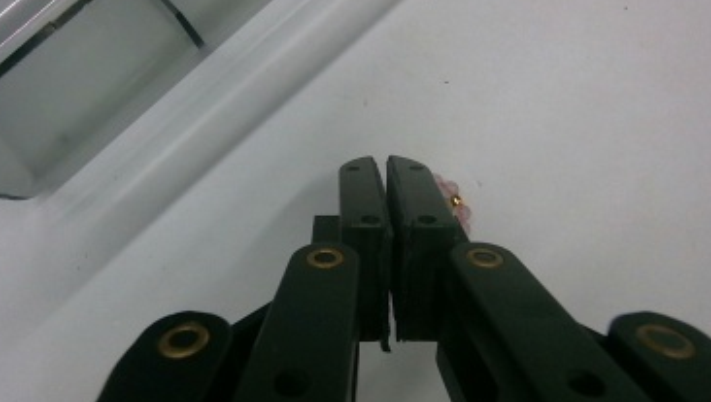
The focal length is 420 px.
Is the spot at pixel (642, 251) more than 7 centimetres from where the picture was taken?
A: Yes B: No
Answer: A
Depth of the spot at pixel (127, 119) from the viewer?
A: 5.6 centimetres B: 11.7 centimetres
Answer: B
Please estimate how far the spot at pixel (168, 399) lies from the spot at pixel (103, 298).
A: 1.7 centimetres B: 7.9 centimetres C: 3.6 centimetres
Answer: B
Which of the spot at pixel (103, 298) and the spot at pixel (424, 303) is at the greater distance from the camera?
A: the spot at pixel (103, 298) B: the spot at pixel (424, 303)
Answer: A
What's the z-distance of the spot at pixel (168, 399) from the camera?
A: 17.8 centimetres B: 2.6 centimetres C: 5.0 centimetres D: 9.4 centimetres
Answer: C
